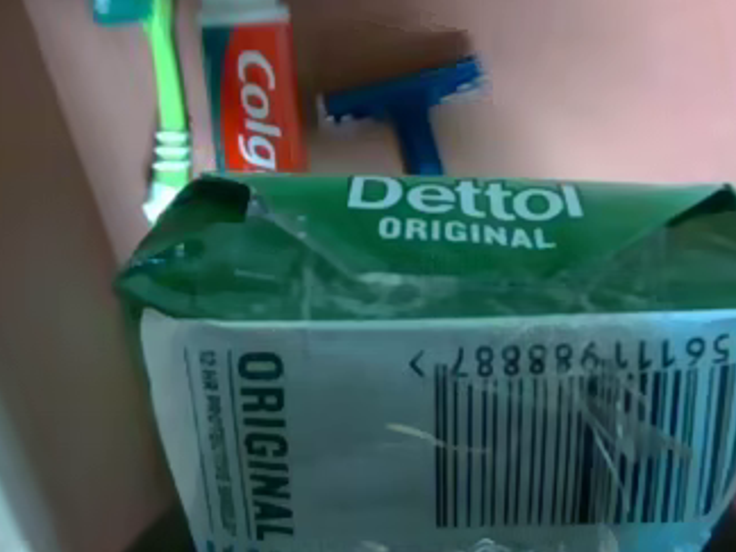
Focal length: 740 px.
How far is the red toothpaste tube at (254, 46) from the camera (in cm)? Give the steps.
Real span: about 1.9 cm
Edges: (205, 52), (290, 42)
Span in pixels = sqrt((290 - 205)^2 + (52 - 42)^2) = 86 px
Distance from the camera = focal length * real span / span in pixels = 740 * 1.9 / 86 = 16.3 cm
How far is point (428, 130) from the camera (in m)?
0.19
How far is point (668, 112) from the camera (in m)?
0.20
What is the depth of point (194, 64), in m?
0.18
